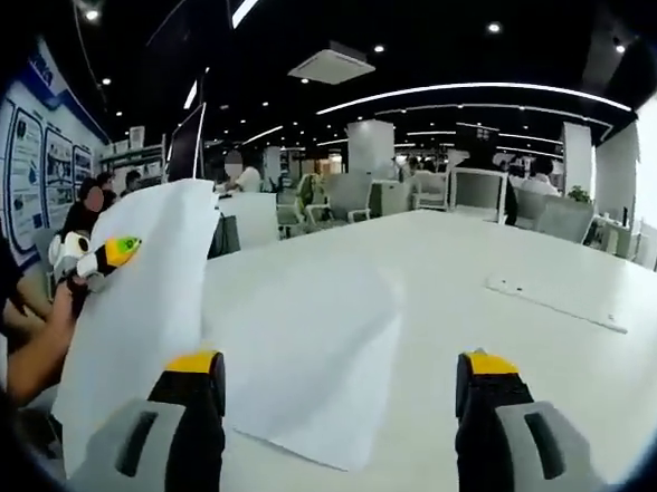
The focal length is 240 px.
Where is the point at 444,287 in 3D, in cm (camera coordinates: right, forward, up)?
(17.2, 31.7, -6.1)

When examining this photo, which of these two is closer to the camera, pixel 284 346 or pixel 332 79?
pixel 284 346

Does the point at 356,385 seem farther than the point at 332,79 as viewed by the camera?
No

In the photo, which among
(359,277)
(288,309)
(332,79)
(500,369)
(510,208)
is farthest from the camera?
(332,79)

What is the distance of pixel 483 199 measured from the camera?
144.1 cm

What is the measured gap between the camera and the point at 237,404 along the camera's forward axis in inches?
5.68

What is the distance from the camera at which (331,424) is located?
131 mm

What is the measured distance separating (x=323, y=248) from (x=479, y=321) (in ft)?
1.174

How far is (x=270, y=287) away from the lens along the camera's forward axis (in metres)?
0.343

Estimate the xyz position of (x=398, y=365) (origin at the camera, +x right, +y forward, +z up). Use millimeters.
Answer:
(61, 184, -107)

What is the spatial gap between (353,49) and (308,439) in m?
3.541

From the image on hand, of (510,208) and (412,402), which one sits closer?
(412,402)

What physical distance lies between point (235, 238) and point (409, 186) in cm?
268.0

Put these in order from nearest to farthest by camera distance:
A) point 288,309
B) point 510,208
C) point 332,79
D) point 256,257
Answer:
point 288,309, point 256,257, point 510,208, point 332,79

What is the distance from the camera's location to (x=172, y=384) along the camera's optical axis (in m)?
0.069

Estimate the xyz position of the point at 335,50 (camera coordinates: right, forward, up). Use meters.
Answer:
(0.051, 2.143, 2.397)

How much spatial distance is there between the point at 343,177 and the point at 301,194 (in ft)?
1.593

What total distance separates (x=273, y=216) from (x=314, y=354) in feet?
6.371

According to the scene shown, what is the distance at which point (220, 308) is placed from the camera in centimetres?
28.3

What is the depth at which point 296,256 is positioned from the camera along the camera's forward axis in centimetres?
47.4

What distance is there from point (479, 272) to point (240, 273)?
42.3cm

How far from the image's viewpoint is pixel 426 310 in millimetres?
264

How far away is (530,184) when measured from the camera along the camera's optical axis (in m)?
1.481
